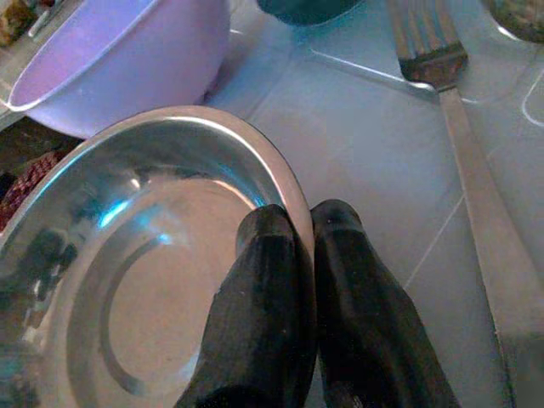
Would you say the spot at pixel x=287, y=121 sits under 10 centimeters away from the camera? No.
Which is nearer to us in this shot, the spot at pixel x=479, y=94 or the spot at pixel x=111, y=49? The spot at pixel x=479, y=94.
Checking: how far is the spot at pixel x=111, y=49 from the spot at pixel x=479, y=94? Roughly 13.8 centimeters.
